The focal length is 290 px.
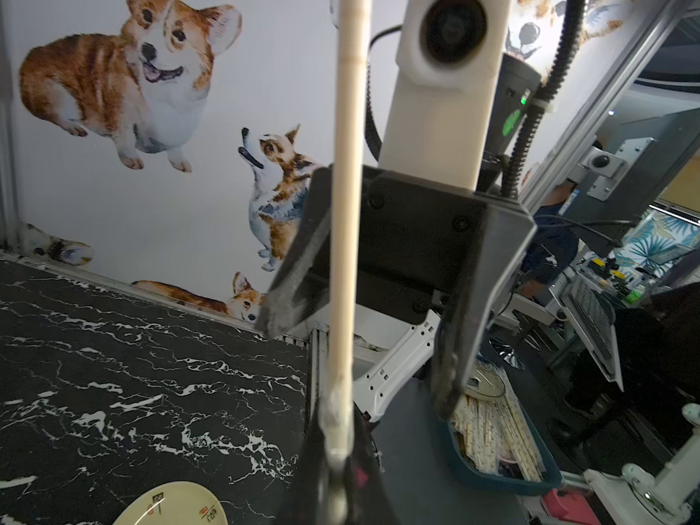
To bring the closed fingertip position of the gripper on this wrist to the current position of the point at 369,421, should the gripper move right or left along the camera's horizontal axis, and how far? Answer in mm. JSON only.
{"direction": "right", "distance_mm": 33}

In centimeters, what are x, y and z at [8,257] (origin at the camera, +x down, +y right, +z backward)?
(-0.9, -70.9, -57.4)

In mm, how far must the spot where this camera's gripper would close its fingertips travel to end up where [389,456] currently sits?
621

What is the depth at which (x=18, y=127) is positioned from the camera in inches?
20.87

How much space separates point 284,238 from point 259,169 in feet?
0.512

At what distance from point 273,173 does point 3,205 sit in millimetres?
560

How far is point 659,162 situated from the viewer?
48.0 cm

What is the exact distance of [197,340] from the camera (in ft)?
2.055

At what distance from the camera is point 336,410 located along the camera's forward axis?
77 mm

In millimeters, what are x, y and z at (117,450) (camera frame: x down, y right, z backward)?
(260, -344, -423)

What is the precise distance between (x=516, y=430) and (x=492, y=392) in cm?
8.6

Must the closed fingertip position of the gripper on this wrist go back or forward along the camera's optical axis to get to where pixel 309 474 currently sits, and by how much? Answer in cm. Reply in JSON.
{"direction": "back", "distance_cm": 2.9}

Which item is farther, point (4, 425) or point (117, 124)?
point (117, 124)

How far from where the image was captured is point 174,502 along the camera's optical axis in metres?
0.403

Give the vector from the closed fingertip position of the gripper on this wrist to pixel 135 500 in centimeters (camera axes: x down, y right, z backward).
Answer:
(24.5, -27.9, -28.3)

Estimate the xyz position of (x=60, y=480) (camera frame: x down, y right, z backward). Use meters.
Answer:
(0.268, -0.381, -0.372)

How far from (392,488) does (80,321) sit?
0.667 meters

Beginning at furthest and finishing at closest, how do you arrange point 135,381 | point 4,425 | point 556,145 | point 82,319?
point 556,145 → point 82,319 → point 135,381 → point 4,425

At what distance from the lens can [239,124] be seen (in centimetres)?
56.5

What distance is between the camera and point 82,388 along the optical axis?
462mm

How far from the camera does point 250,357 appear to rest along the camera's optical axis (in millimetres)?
654

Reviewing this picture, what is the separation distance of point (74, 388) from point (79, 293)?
0.716ft

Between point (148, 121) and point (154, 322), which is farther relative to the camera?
point (154, 322)

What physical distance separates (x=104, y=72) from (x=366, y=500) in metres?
0.733

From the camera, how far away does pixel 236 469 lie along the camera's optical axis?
1.561 ft

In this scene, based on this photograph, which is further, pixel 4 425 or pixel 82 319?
pixel 82 319

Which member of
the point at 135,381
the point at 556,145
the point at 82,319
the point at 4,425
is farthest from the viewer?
the point at 556,145
